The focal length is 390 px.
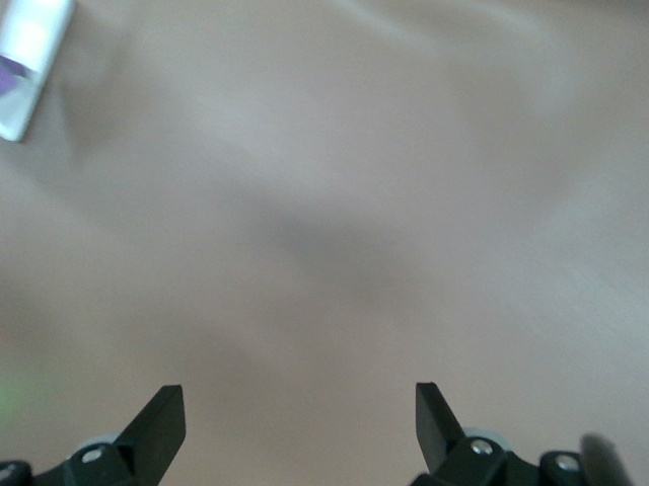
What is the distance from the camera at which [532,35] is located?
391 millimetres

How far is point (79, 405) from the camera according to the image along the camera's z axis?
0.564 meters

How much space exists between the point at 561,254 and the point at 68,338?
2.149 ft

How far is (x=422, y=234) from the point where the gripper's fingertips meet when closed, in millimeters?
289

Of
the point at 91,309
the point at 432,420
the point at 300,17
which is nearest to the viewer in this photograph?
the point at 432,420

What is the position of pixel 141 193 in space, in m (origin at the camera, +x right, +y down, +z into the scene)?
(-0.257, -0.071, 0.542)

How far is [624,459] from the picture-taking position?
1.175ft

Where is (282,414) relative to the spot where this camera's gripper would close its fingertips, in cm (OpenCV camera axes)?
(-4.2, 14.2, 29.9)

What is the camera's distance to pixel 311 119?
465 millimetres

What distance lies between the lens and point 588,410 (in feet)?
1.206

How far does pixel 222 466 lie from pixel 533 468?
1.574 feet

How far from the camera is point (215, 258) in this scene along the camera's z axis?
50.0 cm

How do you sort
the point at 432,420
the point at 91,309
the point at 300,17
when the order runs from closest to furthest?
1. the point at 432,420
2. the point at 300,17
3. the point at 91,309

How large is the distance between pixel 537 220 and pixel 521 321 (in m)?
0.102

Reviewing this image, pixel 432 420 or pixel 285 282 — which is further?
pixel 285 282

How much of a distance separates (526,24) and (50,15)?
67.3cm

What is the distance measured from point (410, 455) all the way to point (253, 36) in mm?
528

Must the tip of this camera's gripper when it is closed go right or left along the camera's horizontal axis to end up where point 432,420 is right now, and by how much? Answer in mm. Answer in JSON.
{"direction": "right", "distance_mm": 44}

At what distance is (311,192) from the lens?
46.1cm

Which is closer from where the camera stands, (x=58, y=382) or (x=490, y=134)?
(x=490, y=134)

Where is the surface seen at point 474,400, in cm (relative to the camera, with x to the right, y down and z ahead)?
(15.0, 16.0, 39.9)

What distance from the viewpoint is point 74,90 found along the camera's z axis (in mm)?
590

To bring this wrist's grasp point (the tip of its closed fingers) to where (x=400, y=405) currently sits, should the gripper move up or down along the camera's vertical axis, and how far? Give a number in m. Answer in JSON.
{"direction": "down", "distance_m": 0.114}

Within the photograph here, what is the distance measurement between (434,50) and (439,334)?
0.306 m

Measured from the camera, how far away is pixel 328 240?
0.453m

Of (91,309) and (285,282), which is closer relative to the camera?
(285,282)

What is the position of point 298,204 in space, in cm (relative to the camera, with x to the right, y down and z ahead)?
(-3.4, -4.8, 46.6)
